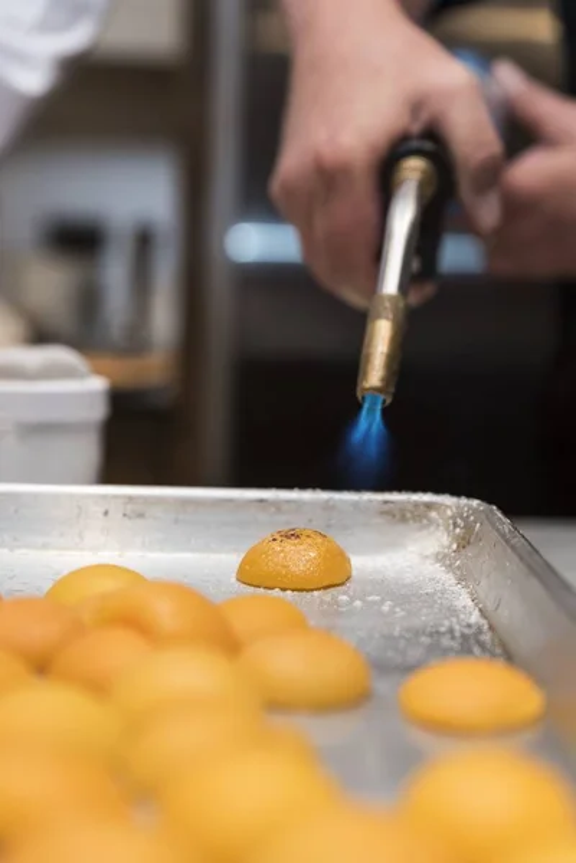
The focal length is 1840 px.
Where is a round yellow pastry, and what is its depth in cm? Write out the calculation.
Pixel: (163, 614)
Endpoints: (88, 600), (229, 627)
Apparent span = sqrt((229 - 88)^2 + (627 - 600)^2) = 144 px
Physical span ≈ 5.2 cm
Distance from the camera = focal length * physical span / apparent span = 1840 * 5.2 / 144 = 66.4 cm
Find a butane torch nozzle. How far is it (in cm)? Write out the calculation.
Pixel: (382, 347)
Endpoints: (375, 393), (390, 294)
Apparent span = sqrt((390 - 375)^2 + (393 - 294)^2) = 100 px
Physical span ≈ 4.3 cm
Distance from the camera = focal length * physical span / apparent span = 1840 * 4.3 / 100 = 79.1 cm
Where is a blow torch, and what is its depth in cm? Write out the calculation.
Pixel: (412, 238)
Endpoints: (360, 399), (467, 51)
Apparent span = sqrt((467 - 360)^2 + (399 - 51)^2) = 364 px
Physical span ≈ 18.5 cm
Distance from the camera = focal length * physical span / apparent span = 1840 * 18.5 / 364 = 93.5 cm
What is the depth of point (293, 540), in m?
0.765
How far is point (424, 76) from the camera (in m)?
1.038
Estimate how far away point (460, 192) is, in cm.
101.9
